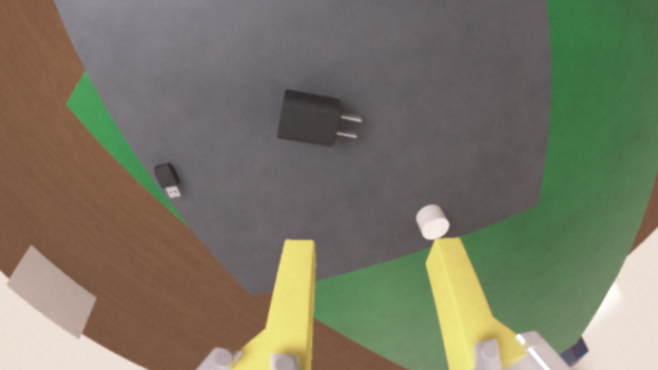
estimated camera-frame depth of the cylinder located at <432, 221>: 25.3 centimetres
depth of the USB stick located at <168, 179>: 22.0 centimetres
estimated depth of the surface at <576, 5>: 15.4 centimetres
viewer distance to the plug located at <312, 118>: 18.2 centimetres
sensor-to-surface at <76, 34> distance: 14.2 centimetres
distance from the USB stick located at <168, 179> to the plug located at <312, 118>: 13.8 centimetres
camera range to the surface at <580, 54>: 18.1 centimetres
